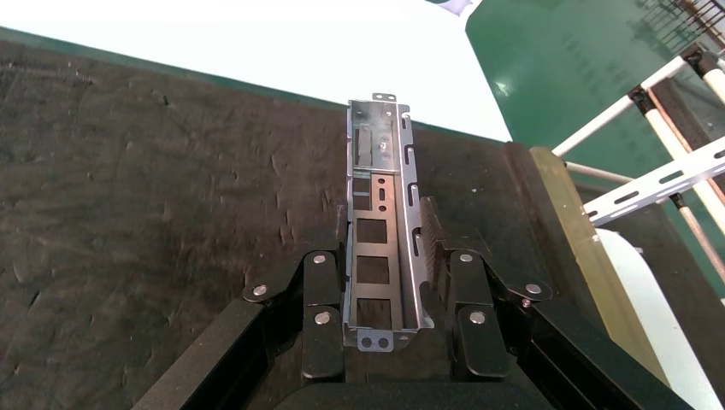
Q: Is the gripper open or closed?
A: The gripper's jaws are partly open, with a metal part between them.
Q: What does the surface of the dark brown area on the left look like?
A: Wrinkled and scuffed
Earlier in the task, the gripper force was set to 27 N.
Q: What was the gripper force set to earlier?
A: 27 N
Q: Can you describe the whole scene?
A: A long silver metal bracket with cutouts sits between two black gripper fingers, above a dark, wrinkled surface. A bright white area is at the top, and a green floor shows at the upper right. White tubes with black joints and a slotted white strip are on the right side.
Q: delta depth the spot at pixel (511, 168) vs the spot at pixel (309, 166)?
A: 8.3 centimetres
